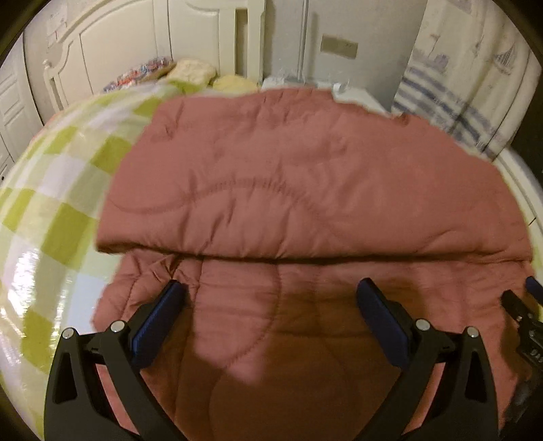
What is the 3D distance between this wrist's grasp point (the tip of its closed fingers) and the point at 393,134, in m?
0.157

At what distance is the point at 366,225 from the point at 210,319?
0.301 ft

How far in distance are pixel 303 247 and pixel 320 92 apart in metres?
0.270

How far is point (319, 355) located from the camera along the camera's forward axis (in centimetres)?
8.7

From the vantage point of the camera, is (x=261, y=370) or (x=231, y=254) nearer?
(x=261, y=370)

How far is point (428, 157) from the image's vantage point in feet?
0.421

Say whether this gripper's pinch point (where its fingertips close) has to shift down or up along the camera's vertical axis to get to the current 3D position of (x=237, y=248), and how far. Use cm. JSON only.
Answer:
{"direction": "up", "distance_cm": 2.2}

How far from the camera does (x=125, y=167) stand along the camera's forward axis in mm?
130

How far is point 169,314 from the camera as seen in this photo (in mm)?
86

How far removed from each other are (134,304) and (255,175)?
9.8 centimetres

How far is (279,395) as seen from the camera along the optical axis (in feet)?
0.239

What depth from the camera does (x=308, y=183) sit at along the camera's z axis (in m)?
0.109

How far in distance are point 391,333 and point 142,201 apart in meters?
0.146

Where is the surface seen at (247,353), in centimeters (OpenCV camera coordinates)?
(-1.1, 6.1, 8.4)

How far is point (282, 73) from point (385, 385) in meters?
1.099

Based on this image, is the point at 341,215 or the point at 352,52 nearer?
the point at 341,215

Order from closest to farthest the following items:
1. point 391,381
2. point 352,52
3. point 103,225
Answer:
point 391,381, point 103,225, point 352,52

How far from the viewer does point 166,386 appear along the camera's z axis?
0.069 meters

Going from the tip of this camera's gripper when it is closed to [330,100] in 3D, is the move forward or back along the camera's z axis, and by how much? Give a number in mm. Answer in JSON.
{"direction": "forward", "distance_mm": 124}

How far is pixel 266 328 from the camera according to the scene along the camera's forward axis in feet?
0.304

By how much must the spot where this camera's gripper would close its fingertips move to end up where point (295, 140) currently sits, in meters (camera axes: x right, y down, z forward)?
(0.017, -0.091, 0.002)

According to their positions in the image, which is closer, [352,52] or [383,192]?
[383,192]

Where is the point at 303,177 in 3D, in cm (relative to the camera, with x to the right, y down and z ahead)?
(1.8, -2.5, 11.1)

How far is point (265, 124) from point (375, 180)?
0.097 m

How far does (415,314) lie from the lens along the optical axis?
0.315 ft

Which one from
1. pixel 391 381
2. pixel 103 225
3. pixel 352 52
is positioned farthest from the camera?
pixel 352 52

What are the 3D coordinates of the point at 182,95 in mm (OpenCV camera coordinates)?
(-161, -235, 304)
